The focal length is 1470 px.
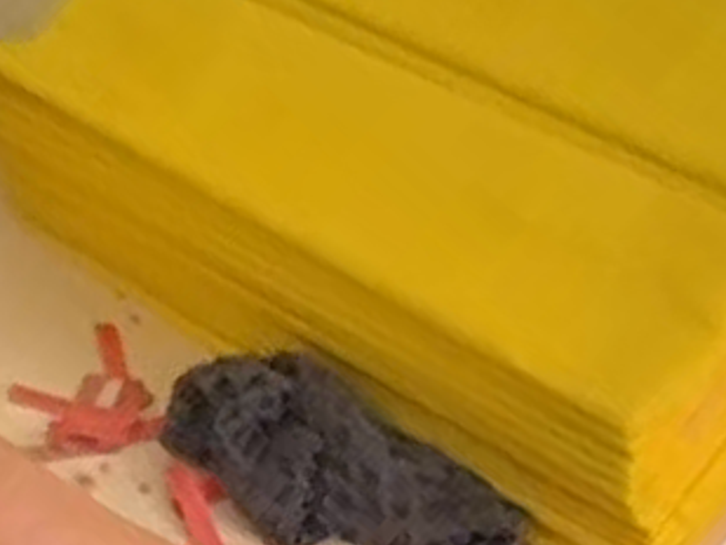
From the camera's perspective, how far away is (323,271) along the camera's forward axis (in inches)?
24.86

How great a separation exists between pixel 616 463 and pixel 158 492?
0.193 m

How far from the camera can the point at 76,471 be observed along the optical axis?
642 millimetres

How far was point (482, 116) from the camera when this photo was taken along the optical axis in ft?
2.242

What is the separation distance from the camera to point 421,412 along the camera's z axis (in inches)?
25.45

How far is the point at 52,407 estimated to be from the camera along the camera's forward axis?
0.664m

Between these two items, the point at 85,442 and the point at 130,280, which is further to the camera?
the point at 130,280

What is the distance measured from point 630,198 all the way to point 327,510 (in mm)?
185

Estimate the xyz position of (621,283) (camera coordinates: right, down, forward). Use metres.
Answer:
(0.104, 0.004, 0.617)

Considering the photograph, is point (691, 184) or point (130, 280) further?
point (130, 280)

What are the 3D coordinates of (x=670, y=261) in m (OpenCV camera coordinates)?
(0.126, -0.005, 0.628)

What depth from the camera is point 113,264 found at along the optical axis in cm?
72.4

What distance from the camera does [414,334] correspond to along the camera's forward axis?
24.48 inches

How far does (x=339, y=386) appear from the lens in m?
0.649

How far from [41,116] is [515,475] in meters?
0.278

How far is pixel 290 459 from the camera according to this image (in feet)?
2.068

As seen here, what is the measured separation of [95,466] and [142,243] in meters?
0.116

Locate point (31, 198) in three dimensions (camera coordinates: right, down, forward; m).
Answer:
(-0.168, -0.038, 0.738)

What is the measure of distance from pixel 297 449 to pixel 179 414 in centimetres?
5.3

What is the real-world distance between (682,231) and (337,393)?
6.33 inches
